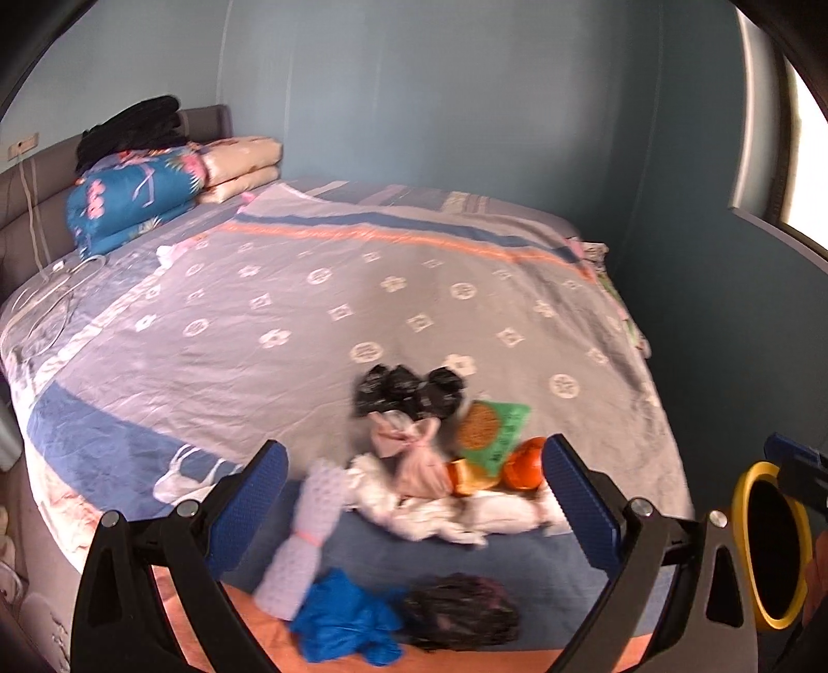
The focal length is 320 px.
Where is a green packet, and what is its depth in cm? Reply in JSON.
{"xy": [490, 428], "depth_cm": 30.6}
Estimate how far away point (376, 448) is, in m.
0.332
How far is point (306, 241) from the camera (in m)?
0.721
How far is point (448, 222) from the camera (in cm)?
83.0
